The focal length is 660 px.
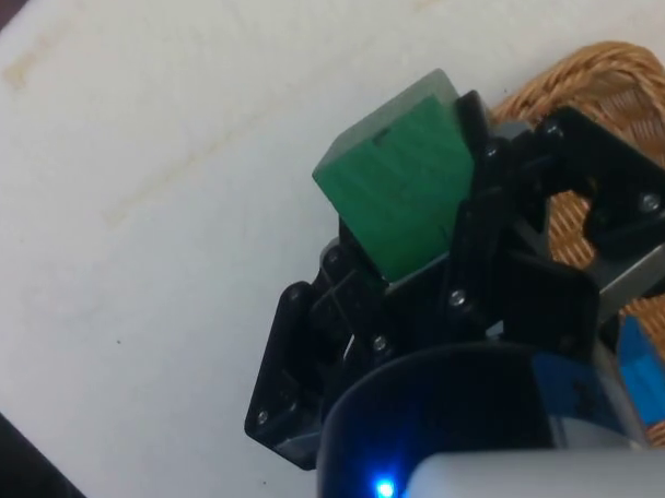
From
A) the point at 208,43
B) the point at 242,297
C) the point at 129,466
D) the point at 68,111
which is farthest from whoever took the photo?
the point at 129,466

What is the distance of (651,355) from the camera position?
44.2 centimetres

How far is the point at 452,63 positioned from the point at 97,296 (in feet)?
1.109

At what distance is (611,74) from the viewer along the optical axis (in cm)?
36.9

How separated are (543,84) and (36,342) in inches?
18.36

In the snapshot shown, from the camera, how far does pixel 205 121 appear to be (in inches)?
18.58

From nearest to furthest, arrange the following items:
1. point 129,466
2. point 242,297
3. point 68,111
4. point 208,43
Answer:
point 208,43
point 68,111
point 242,297
point 129,466

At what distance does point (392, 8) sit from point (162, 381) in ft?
1.189

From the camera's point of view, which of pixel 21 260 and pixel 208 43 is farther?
pixel 21 260

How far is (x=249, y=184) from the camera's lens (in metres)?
0.486

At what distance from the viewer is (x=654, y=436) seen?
0.492m

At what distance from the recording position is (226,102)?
18.22 inches

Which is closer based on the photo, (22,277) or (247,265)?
(247,265)

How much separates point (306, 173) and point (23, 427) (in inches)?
15.33

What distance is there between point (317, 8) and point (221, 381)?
12.37 inches

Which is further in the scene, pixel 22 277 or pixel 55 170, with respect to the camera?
pixel 22 277

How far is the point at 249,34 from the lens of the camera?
441 millimetres

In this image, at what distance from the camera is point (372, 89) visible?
0.441 metres

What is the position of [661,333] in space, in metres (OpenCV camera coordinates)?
(0.228, 0.059, 0.466)

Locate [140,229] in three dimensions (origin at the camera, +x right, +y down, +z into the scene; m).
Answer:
(-0.149, -0.015, 0.519)

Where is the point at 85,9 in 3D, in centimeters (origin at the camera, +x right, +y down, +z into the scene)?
(-16.6, -16.2, 45.3)

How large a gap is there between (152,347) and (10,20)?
0.272 meters

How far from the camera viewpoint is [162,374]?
577 millimetres
